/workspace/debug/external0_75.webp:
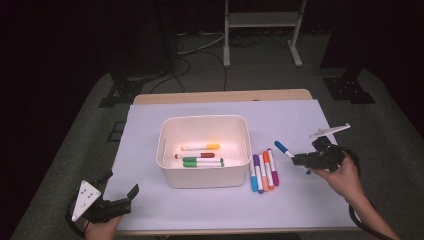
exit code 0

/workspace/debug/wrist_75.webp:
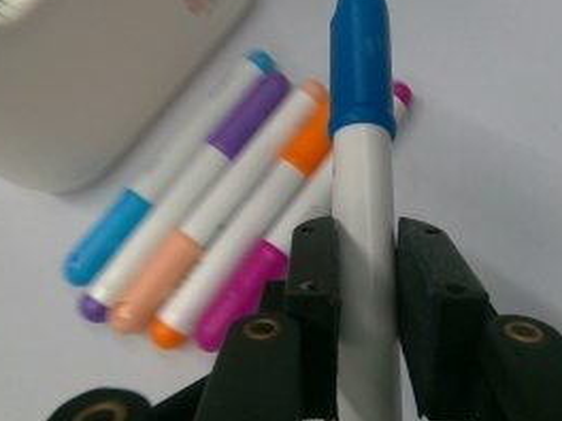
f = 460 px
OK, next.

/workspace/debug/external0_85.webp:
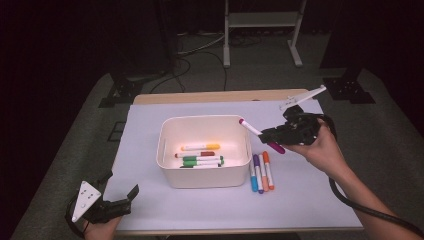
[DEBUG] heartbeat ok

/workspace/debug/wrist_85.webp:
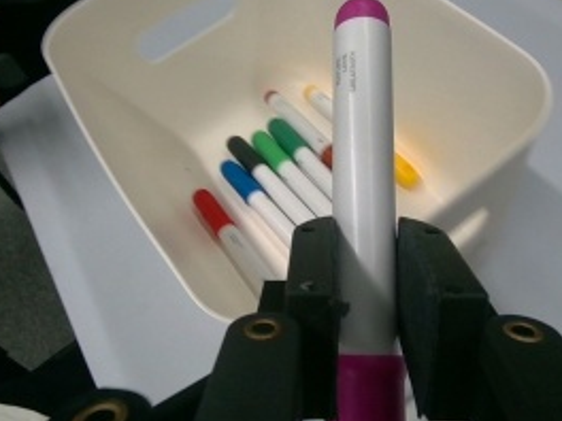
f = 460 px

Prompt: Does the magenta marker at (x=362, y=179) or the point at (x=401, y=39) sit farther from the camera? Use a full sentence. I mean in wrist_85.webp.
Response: Of the magenta marker at (x=362, y=179) and the point at (x=401, y=39), the more distant from the viewpoint is the point at (x=401, y=39).

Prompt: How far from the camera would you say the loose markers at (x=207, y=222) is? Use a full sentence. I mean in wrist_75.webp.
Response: The loose markers at (x=207, y=222) is at a depth of 0.196 m.

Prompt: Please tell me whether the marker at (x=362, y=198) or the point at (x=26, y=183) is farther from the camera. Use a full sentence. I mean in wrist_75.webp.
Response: From the camera's viewpoint, the farther of the marker at (x=362, y=198) and the point at (x=26, y=183) is the point at (x=26, y=183).

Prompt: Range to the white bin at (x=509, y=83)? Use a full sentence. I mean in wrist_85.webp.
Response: The camera is separated from the white bin at (x=509, y=83) by 0.211 m.

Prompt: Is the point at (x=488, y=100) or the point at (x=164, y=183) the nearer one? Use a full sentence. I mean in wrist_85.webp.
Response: Depth-wise, of the point at (x=488, y=100) and the point at (x=164, y=183), the nearer is the point at (x=488, y=100).

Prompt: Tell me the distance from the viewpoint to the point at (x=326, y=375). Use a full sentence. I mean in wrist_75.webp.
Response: The camera sees the point at (x=326, y=375) at a depth of 0.076 m.

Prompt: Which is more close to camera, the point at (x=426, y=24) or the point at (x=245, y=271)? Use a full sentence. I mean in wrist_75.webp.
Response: Of the point at (x=426, y=24) and the point at (x=245, y=271), the lower depth value goes to the point at (x=245, y=271).

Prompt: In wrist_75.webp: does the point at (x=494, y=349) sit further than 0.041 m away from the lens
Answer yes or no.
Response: yes

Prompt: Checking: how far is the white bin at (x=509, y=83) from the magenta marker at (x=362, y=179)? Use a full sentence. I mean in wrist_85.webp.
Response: The estimated distance from the magenta marker at (x=362, y=179) to the white bin at (x=509, y=83) is 0.154 m.

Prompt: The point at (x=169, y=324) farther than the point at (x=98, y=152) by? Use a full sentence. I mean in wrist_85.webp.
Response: The point at (x=169, y=324) is more remote from the camera than the point at (x=98, y=152) by 0.111 m.

